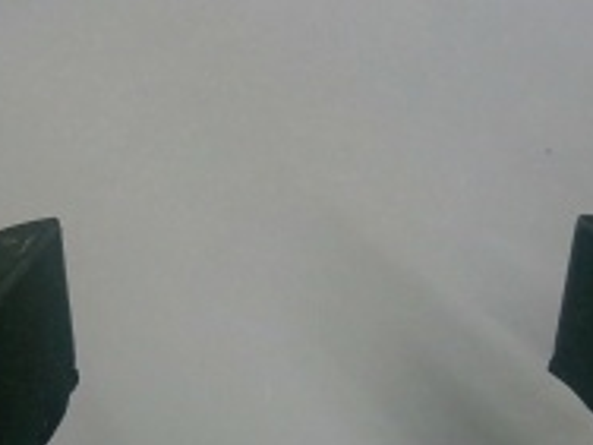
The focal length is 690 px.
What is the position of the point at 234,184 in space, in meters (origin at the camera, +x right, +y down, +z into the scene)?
(-0.018, -0.011, 0.199)

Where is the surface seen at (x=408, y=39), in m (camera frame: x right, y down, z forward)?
(0.033, -0.054, 0.209)

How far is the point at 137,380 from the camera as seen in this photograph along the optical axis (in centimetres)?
17.2

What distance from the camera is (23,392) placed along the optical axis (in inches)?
3.23

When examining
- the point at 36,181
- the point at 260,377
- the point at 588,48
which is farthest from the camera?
the point at 36,181

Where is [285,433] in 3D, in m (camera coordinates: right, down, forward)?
(-0.003, 0.048, 0.153)

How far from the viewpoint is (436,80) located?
197 mm

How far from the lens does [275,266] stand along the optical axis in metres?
0.179

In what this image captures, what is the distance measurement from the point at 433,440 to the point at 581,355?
52 millimetres

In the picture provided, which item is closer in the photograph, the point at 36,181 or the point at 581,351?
the point at 581,351

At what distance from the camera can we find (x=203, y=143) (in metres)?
0.211

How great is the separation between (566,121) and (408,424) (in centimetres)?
8.7

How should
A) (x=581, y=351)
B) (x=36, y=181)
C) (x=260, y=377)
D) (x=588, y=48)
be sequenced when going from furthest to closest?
(x=36, y=181), (x=588, y=48), (x=260, y=377), (x=581, y=351)

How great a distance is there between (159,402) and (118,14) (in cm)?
15.9

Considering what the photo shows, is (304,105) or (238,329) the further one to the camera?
(304,105)

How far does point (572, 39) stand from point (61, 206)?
0.513ft

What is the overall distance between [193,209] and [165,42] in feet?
0.253

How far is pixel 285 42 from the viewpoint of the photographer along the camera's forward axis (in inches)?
8.87

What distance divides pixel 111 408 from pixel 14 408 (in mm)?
94

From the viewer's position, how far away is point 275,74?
0.718 feet

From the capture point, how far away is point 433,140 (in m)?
0.186

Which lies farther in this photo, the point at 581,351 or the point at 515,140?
the point at 515,140

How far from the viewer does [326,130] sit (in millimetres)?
199
